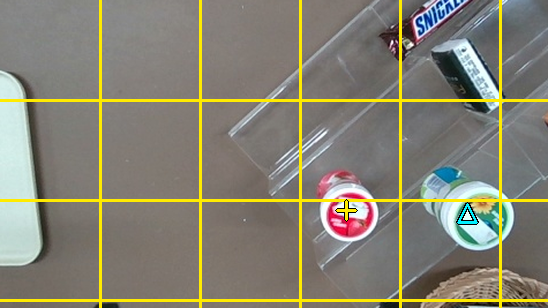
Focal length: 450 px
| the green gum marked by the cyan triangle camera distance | 0.354 m |
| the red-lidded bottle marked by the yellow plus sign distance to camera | 0.420 m |
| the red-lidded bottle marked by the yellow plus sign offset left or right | right 0.071 m |
